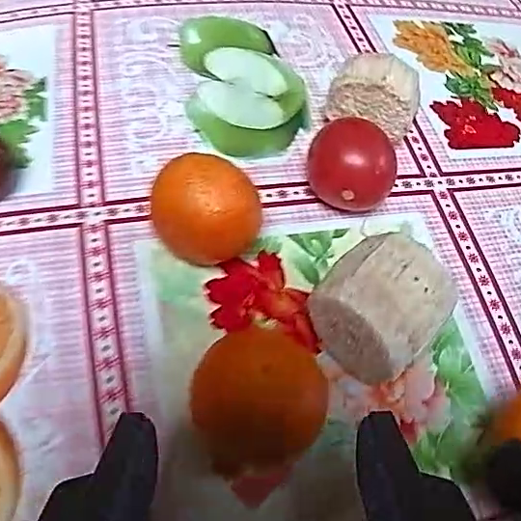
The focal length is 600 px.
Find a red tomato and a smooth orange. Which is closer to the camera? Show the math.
Red tomato: pixel (351, 158), depth ≈ 18.1 cm
Smooth orange: pixel (206, 211), depth ≈ 16.1 cm
Compare the depths: 16.1 < 18.1
Answer: smooth orange
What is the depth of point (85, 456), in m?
0.143
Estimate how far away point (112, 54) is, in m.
0.230
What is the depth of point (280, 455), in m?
0.139
